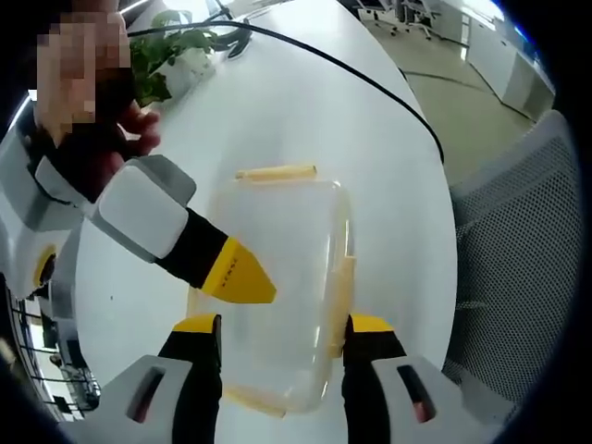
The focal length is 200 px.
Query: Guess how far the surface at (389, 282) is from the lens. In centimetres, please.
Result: I'd estimate 16.0 centimetres.
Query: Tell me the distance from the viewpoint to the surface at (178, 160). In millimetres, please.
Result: I'd say 312 millimetres.
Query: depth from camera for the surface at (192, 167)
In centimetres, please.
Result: About 28.9 centimetres.
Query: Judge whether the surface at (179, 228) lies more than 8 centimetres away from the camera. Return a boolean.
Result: False
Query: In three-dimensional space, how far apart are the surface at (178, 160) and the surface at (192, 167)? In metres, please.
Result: Somewhere around 0.059 metres.
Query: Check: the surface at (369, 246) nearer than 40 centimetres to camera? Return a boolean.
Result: True
